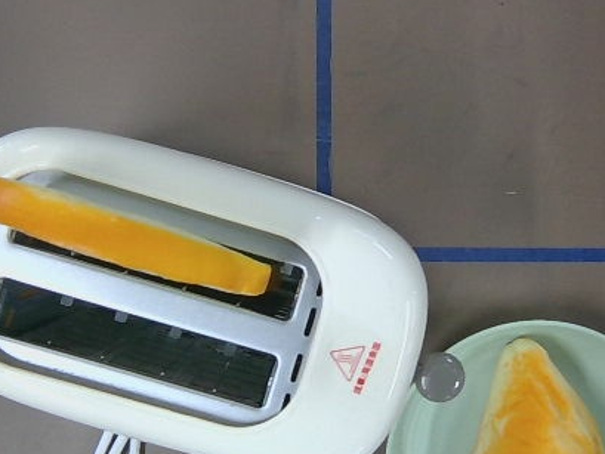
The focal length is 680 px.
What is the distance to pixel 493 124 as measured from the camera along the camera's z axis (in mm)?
452

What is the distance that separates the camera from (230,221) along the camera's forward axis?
0.31 metres

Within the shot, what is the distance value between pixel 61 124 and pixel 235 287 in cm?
27.1

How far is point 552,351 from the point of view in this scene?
0.46 meters

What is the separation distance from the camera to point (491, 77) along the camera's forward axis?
1.475ft

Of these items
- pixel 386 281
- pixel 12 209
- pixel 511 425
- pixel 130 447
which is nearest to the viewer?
pixel 12 209

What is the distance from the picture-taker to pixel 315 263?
0.997 feet

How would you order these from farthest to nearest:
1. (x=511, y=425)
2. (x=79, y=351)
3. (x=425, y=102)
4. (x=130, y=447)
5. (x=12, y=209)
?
(x=130, y=447), (x=425, y=102), (x=511, y=425), (x=79, y=351), (x=12, y=209)

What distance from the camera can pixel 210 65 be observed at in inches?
18.15

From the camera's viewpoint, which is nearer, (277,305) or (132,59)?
(277,305)

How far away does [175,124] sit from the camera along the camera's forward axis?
0.47 meters

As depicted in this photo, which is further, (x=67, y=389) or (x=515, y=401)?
(x=515, y=401)

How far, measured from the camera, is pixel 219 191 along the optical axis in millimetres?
308

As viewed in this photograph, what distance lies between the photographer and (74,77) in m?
0.47

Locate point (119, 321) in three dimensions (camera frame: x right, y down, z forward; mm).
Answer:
(-99, 51, 377)

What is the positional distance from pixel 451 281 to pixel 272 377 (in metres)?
0.19

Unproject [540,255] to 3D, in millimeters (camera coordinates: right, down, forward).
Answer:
(164, 19, 459)

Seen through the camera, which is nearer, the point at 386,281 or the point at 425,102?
the point at 386,281

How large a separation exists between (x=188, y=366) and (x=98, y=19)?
0.25m

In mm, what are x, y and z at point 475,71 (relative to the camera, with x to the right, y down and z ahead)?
(115, -103, 450)

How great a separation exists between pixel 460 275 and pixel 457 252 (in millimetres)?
17

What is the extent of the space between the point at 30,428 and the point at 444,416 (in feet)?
0.96

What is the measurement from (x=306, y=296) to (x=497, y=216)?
0.20 meters
